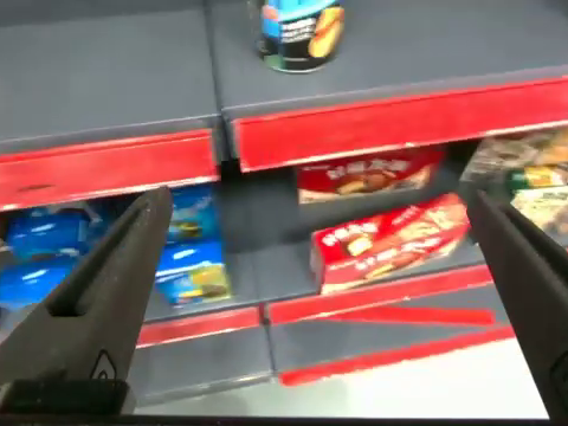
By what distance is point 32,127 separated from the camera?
27.7 centimetres

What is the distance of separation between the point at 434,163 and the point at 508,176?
143mm

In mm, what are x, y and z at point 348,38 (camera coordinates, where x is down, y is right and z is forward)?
(-148, 55, 324)

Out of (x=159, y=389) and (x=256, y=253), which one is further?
(x=159, y=389)

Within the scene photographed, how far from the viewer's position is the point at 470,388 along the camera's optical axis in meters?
1.073

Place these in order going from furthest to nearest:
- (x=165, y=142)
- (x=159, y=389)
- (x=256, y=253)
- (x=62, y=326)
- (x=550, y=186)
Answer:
1. (x=159, y=389)
2. (x=256, y=253)
3. (x=550, y=186)
4. (x=165, y=142)
5. (x=62, y=326)

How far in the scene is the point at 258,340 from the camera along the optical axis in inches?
40.11

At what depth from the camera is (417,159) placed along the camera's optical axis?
27.09 inches

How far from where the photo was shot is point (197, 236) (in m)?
0.673

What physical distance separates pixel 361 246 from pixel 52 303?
1.711 feet

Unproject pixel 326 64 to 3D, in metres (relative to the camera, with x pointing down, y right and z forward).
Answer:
(-0.117, 0.033, 0.303)

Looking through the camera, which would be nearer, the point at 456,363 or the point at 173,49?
the point at 173,49

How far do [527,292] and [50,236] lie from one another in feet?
2.142

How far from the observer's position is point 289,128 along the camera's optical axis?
287mm

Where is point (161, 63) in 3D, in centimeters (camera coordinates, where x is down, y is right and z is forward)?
(-12.1, -9.9, 31.4)

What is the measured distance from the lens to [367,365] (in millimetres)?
1039

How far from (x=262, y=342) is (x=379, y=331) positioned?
0.313 m

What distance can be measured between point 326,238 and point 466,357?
80.5 centimetres

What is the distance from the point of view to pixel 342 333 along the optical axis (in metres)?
1.028

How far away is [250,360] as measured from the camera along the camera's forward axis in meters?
0.995

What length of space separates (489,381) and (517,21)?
1054 millimetres

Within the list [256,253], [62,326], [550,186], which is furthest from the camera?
[256,253]

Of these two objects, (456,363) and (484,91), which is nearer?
(484,91)
